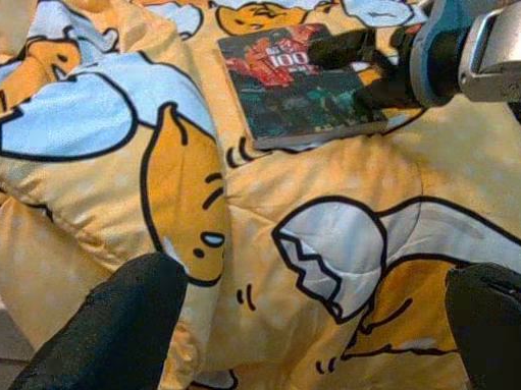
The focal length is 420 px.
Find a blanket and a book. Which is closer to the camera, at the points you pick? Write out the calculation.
Blanket: pixel (101, 152), depth ≈ 34.7 cm
Book: pixel (296, 102), depth ≈ 44.1 cm
Compare the depths: 34.7 < 44.1
Closer to the camera: blanket
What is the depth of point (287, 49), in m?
0.505
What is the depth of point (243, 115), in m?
0.430
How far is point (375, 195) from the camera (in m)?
0.383
